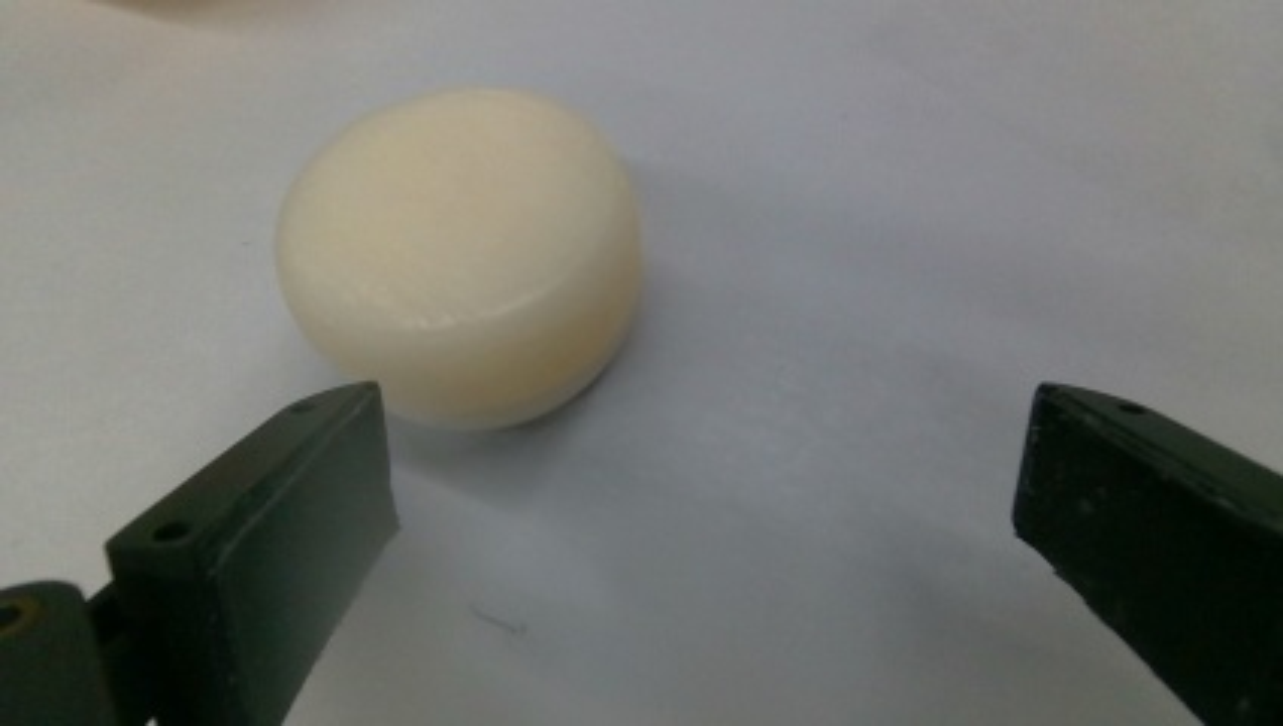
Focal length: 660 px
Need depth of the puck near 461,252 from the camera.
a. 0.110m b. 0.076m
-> a.
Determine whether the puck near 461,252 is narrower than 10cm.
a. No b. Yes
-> b.
